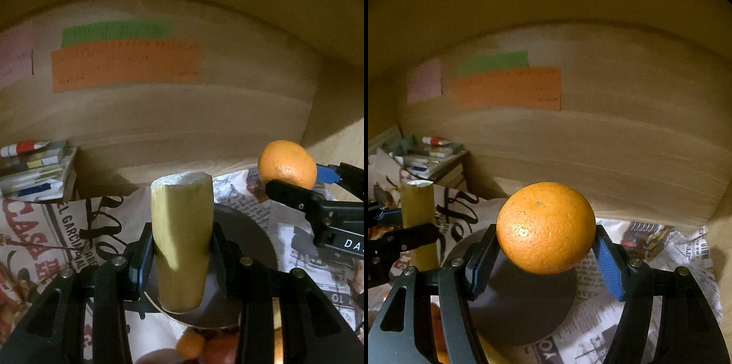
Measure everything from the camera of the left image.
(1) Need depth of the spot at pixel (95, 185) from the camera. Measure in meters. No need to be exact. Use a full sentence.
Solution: The spot at pixel (95, 185) appears at a camera distance of 0.28m.
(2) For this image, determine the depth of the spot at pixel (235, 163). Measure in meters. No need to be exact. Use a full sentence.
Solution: The z-distance from the camera to the spot at pixel (235, 163) is 0.36m.
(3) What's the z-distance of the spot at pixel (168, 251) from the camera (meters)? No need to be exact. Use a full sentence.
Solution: Along the camera's viewing axis, the spot at pixel (168, 251) is 0.10m out.
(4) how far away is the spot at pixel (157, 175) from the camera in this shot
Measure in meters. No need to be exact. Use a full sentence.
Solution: The spot at pixel (157, 175) has a depth from the camera of 0.31m.
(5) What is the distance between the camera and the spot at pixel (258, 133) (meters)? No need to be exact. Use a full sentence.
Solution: By my estimate, the spot at pixel (258, 133) is 0.33m from the camera.
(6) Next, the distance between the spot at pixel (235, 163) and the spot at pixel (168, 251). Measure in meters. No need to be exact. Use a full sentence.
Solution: distance from the spot at pixel (235, 163) to the spot at pixel (168, 251) is roughly 0.30m
